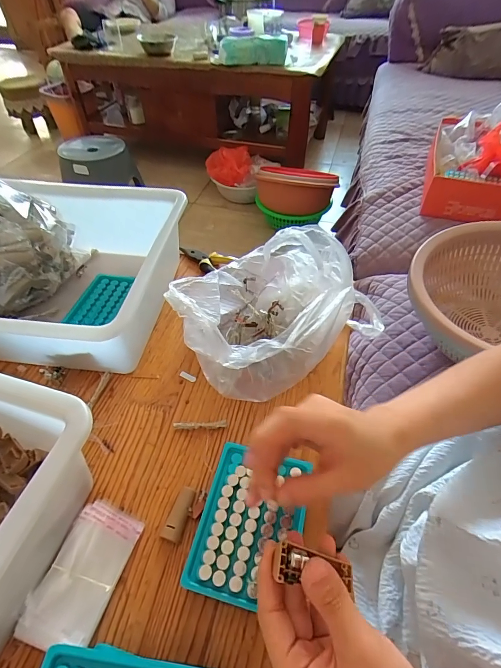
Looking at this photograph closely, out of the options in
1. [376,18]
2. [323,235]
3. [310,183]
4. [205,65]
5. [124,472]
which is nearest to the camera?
[124,472]

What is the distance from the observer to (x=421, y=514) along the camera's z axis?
35.3 centimetres

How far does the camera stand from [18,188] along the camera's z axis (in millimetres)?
527

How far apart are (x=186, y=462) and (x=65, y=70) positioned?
1.970m

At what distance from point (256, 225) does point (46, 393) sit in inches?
54.82

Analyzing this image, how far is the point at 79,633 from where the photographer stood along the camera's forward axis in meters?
0.289

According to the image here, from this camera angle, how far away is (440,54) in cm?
131.3

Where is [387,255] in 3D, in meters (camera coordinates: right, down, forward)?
(0.304, -0.173, 0.787)

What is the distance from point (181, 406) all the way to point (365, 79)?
234.1 centimetres

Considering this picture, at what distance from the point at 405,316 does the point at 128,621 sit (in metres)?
0.590

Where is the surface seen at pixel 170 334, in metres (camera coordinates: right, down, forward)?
(-0.113, 0.001, 0.504)

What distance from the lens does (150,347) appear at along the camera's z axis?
1.587ft

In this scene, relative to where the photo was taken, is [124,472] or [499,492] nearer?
[499,492]

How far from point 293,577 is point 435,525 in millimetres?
156

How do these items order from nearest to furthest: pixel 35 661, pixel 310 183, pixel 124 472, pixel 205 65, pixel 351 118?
pixel 35 661
pixel 124 472
pixel 310 183
pixel 205 65
pixel 351 118

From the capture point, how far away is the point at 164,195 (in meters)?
0.524

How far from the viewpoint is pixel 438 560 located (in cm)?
28.1

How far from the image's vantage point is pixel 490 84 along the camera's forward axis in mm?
1274

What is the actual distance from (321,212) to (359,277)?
73.4 cm

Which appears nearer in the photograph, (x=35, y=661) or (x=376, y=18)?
(x=35, y=661)

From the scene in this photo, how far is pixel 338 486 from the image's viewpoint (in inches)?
8.90

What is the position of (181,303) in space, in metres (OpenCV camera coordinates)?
(-0.065, -0.029, 0.335)

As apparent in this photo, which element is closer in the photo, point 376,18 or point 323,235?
point 323,235
